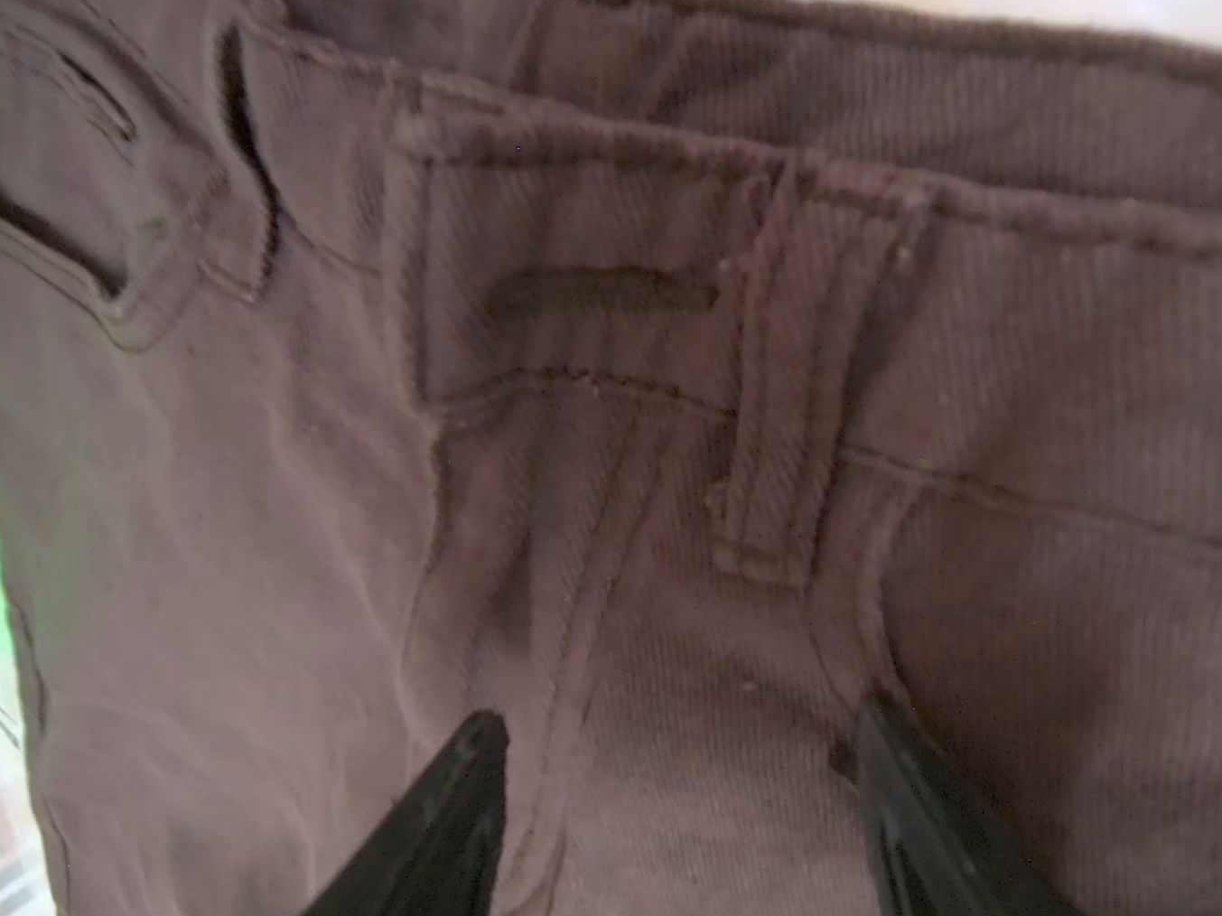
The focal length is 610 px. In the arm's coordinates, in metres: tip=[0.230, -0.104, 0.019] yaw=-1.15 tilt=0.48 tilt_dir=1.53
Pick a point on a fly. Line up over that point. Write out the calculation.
Fly: pixel (602, 584)
Spot straight below the gripper: (695, 731)
Gap right in the image ~ -0.018 m
Gap up in the image ~ 0.021 m
Image right, in the arm's axes = (cos(yaw), sin(yaw)) = (cos(-1.15), sin(-1.15)) = (0.408, -0.913)
Image up, in the arm's axes = (-sin(yaw), cos(yaw)) = (0.913, 0.408)
Move = gap right * image right + gap up * image up = -0.018 * (0.408, -0.913) + 0.021 * (0.913, 0.408) = (0.012, 0.025) m
Target = tip + move = (0.230, -0.104) + (0.012, 0.025) = (0.242, -0.079) m
Length of the move = sqrt(0.012**2 + 0.025**2) = 0.028 m
Lined up to begin with (within 0.02 m)? 0.028 >= 0.02, so no
